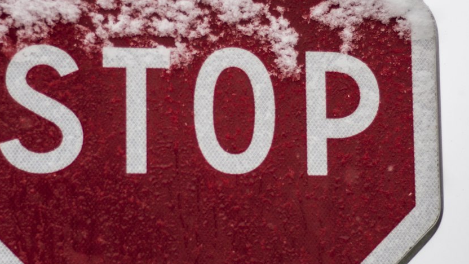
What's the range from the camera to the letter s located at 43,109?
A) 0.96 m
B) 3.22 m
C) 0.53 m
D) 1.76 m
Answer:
D)
